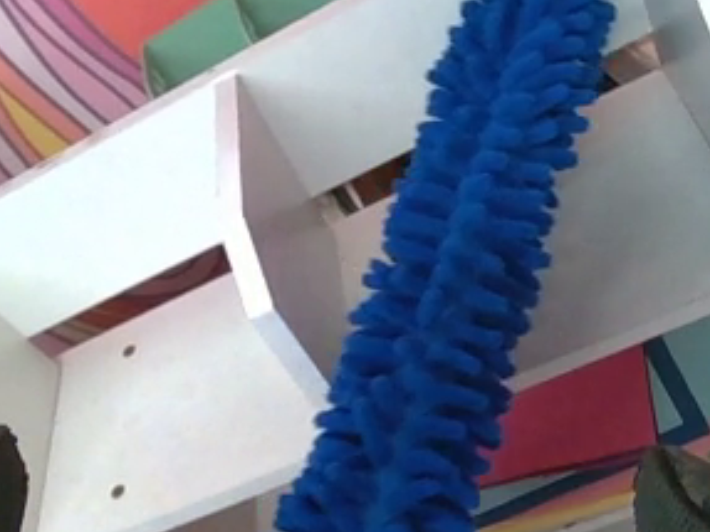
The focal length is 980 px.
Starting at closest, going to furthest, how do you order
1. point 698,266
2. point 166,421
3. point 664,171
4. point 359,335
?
point 359,335 < point 698,266 < point 664,171 < point 166,421

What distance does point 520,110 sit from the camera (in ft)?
1.230

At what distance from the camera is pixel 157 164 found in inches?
18.89

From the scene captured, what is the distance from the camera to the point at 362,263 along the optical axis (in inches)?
19.64

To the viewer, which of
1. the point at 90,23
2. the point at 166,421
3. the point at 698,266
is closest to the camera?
the point at 698,266

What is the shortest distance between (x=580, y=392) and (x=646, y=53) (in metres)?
0.175

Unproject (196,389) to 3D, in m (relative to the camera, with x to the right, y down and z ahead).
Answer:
(-0.081, 0.064, 0.496)

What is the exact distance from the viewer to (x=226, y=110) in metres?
0.434

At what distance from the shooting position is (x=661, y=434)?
0.488 meters

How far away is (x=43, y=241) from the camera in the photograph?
0.503 m

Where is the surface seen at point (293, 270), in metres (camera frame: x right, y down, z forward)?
(-0.026, 0.003, 0.414)

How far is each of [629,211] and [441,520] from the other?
193mm

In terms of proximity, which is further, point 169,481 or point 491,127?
point 169,481

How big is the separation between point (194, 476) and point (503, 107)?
220 mm

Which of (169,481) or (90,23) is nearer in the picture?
(169,481)

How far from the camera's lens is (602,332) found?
1.313 feet

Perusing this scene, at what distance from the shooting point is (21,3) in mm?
729

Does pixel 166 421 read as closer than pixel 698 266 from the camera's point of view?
No

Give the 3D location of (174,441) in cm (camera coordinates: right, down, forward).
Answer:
(-8.9, 8.7, 47.7)

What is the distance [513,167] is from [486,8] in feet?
0.306

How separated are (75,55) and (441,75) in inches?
16.92

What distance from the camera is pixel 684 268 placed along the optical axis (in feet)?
1.317

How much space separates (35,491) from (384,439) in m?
0.251
